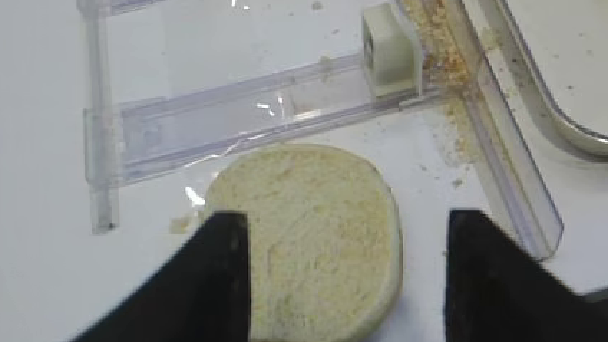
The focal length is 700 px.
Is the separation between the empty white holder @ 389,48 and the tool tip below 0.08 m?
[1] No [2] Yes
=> [1]
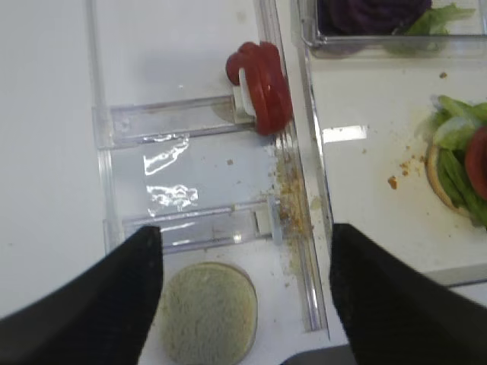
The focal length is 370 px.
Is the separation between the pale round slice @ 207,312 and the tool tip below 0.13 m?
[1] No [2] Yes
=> [1]
